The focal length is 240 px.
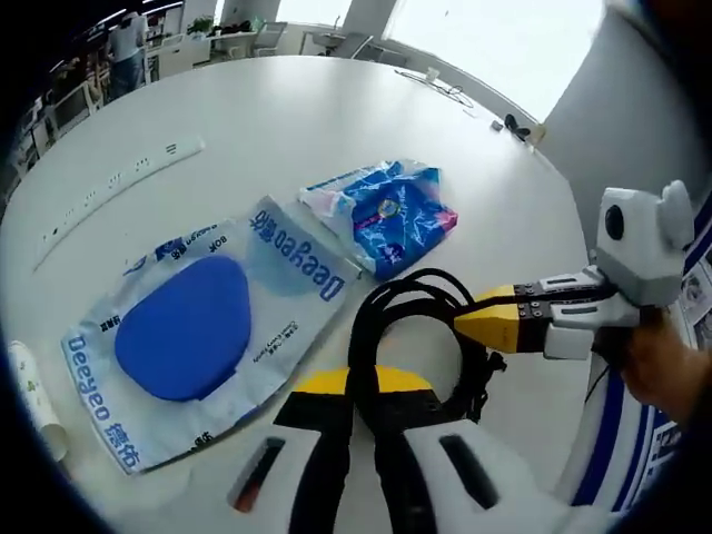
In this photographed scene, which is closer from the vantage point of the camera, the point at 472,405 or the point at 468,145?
the point at 472,405

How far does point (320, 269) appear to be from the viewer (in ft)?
0.449

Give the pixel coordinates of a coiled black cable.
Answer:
[418, 323]

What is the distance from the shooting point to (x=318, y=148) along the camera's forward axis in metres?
0.248

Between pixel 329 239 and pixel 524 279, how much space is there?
0.771 feet

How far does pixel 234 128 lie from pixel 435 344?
1.080 feet

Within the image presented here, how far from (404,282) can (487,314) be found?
63 millimetres

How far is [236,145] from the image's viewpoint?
0.704 ft

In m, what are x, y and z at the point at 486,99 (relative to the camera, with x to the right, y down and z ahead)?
(1.037, -1.374, 1.380)

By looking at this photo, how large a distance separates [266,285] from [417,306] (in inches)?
4.11

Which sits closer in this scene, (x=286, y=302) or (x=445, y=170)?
(x=286, y=302)

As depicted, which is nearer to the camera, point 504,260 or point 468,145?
point 504,260

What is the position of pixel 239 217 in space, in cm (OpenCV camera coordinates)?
(-9.4, -3.6, 15.9)

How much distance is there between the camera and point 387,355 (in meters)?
0.146

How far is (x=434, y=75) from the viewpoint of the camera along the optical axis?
0.969 metres

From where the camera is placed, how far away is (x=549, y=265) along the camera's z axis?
283mm

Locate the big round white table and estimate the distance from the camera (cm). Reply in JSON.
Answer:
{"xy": [334, 122], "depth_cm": 29.7}

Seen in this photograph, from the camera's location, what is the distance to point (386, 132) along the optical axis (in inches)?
12.77

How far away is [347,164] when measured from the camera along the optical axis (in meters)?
0.245
